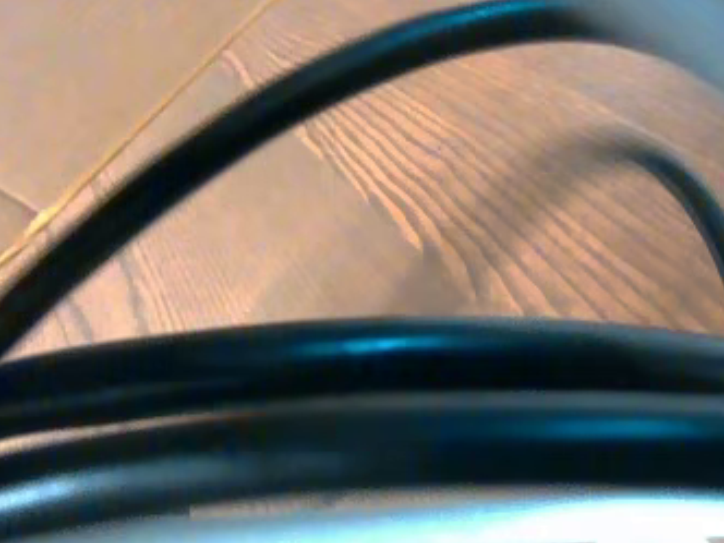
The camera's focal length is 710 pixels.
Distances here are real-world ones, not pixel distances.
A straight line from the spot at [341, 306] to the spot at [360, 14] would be 32.0 centimeters long.
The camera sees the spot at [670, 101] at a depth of 38.7 centimeters.
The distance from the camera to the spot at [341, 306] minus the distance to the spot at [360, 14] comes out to -19.1 centimeters.
